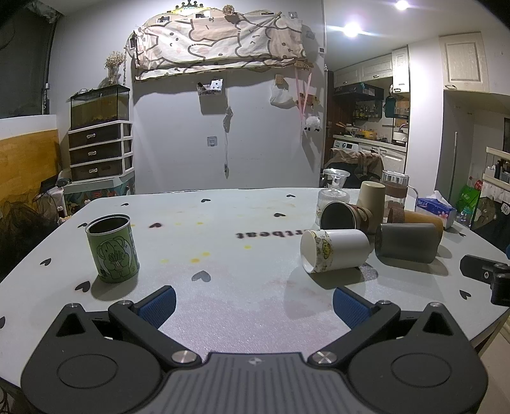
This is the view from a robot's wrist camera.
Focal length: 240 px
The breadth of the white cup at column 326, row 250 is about 0.058 m.
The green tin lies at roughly 0.280 m from the camera.
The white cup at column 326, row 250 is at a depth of 0.316 m.
